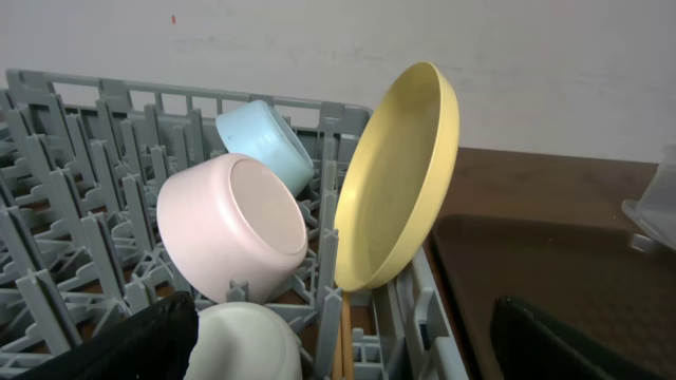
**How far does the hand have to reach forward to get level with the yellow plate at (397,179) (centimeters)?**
Roughly 20.3 cm

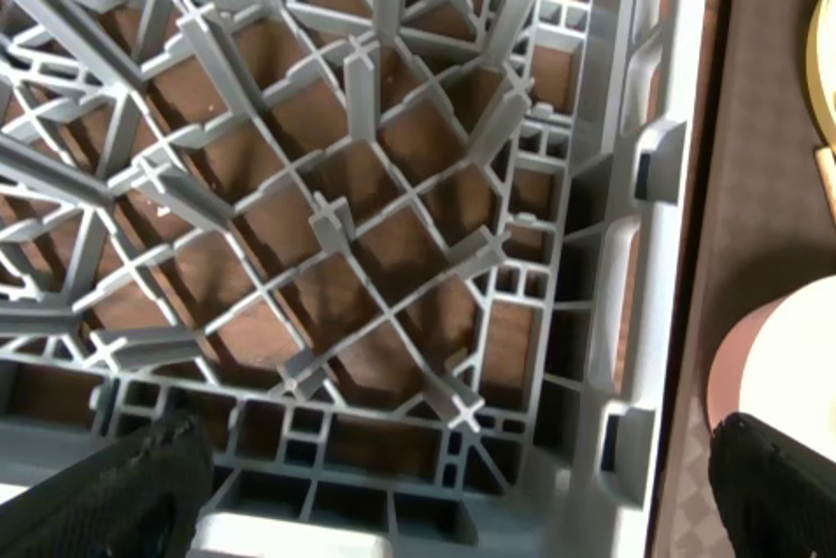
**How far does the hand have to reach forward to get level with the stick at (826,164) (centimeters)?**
Roughly 21.9 cm

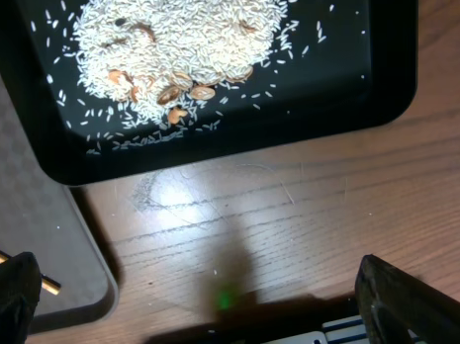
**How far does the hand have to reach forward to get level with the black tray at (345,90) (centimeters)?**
Roughly 18.0 cm

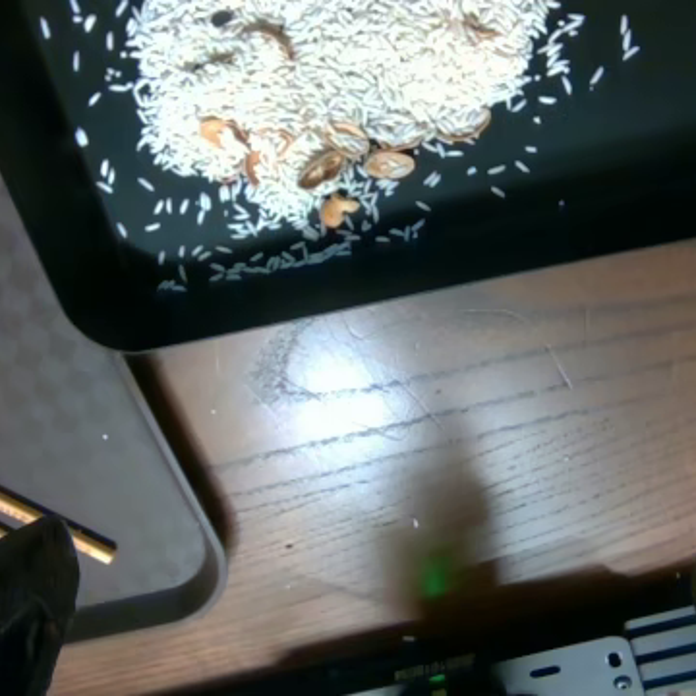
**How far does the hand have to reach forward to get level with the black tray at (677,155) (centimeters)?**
Roughly 18.0 cm

